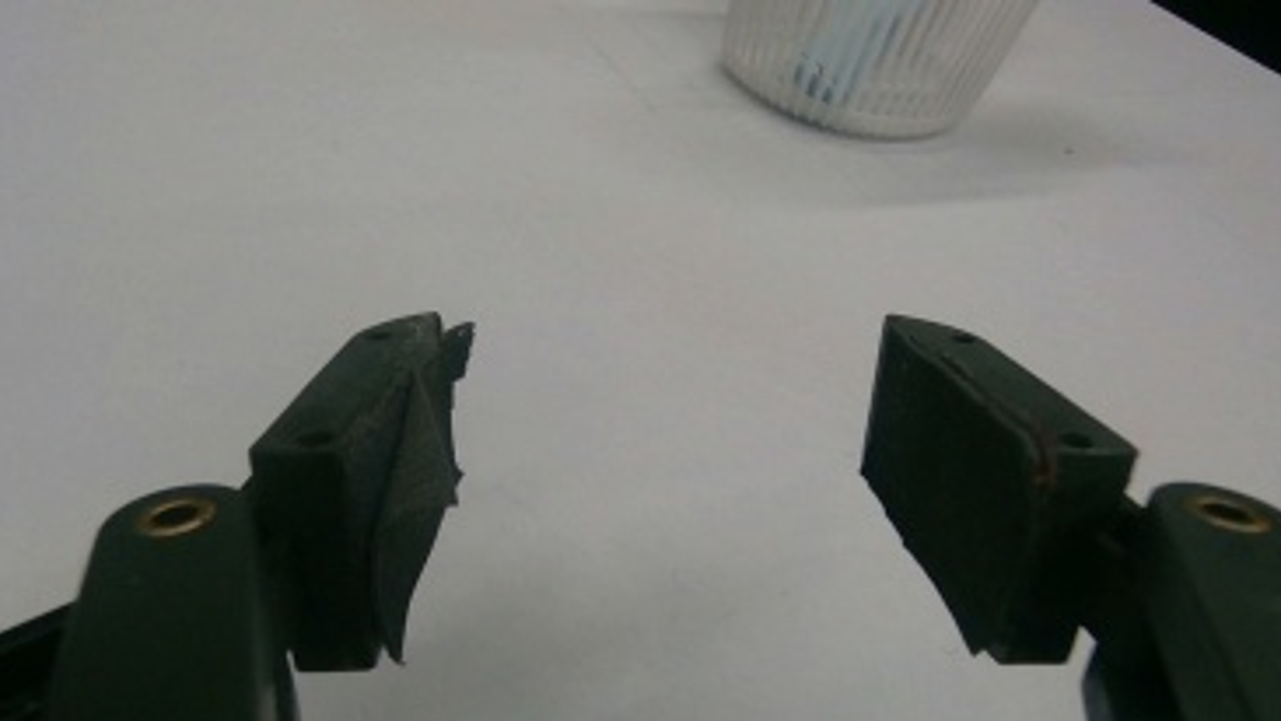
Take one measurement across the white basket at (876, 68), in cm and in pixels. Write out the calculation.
Physical span ≈ 11.5 cm
Edges: (729, 68), (995, 68)
Span in pixels = 995 - 729 = 266 px
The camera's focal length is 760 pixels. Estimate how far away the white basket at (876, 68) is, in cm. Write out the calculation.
Depth = focal length × physical span / span in pixels = 760 × 11.5 / 266 = 32.9 cm
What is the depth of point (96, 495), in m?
0.149
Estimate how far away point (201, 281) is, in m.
0.193
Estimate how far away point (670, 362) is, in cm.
20.9
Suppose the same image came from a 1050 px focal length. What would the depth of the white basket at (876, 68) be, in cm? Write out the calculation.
Depth = focal length × physical span / span in pixels = 1050 × 11.5 / 266 = 45.4 cm
